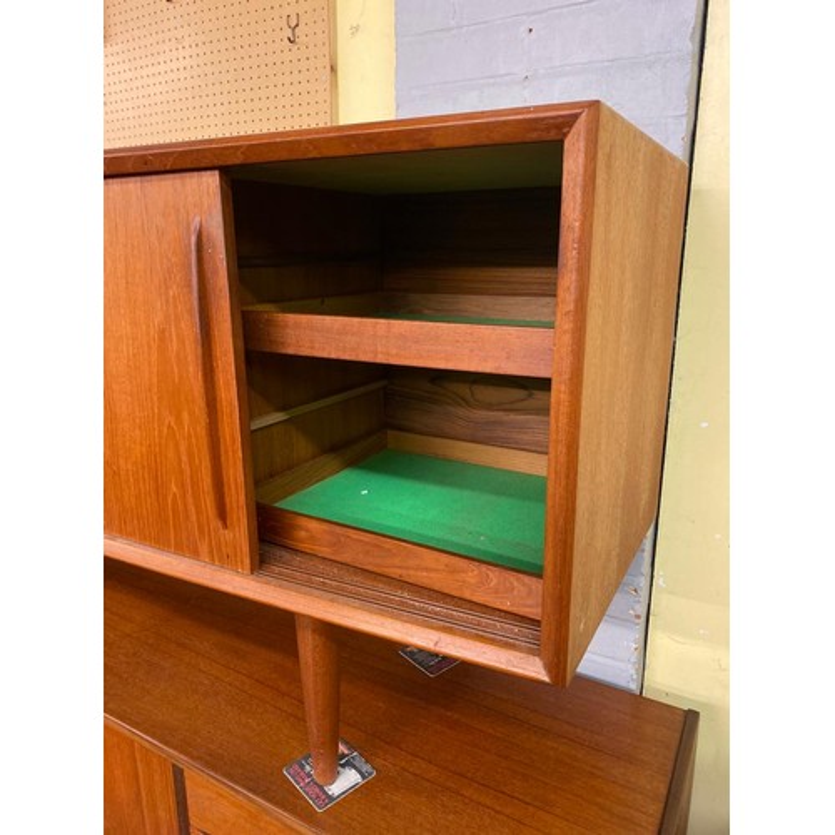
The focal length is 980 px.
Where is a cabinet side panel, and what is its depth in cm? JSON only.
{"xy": [623, 363], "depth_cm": 92.5}
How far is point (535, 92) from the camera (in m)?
1.163
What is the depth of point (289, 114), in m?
1.372
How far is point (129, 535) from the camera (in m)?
1.069
